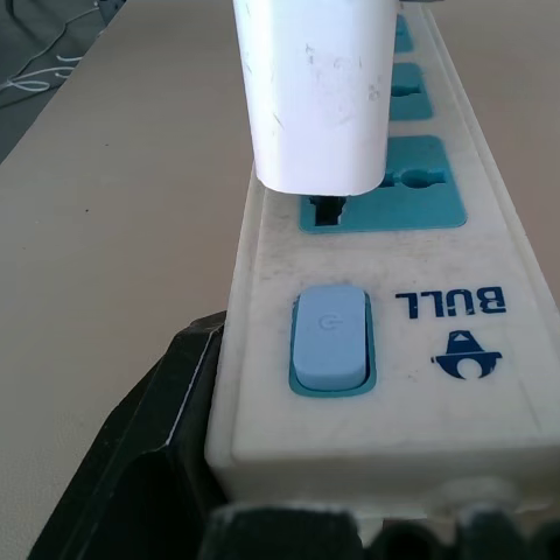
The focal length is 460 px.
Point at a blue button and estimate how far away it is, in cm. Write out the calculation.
Position in the image: (330, 340)
Edges: (291, 340), (370, 340)
Span in pixels = 370 - 291 = 79 px
True span ≈ 1.2 cm
Distance from the camera = focal length * true span / span in pixels = 460 * 1.2 / 79 = 7.0 cm
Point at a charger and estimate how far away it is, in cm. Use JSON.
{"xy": [310, 93], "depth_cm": 6.7}
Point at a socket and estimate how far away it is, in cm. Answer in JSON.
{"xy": [411, 198], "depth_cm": 9.2}
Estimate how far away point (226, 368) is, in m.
0.069
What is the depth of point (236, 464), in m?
0.061
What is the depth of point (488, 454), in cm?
6.1
